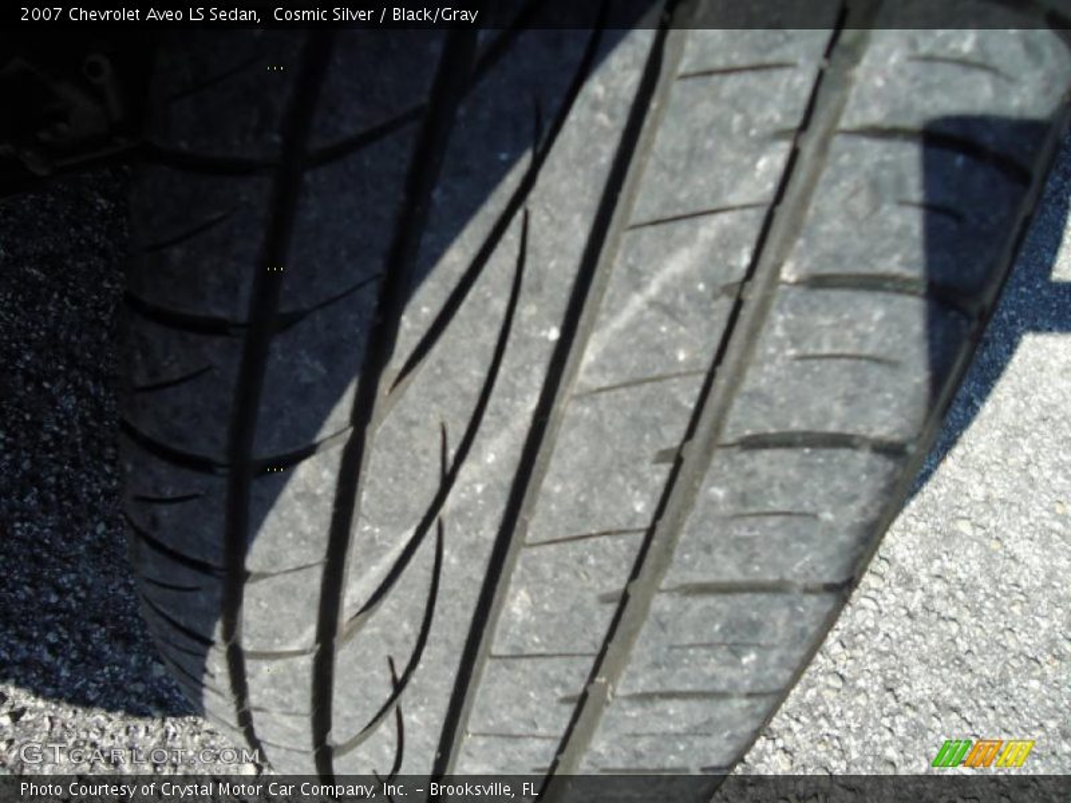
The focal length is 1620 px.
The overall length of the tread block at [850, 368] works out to 4.2 centimeters.
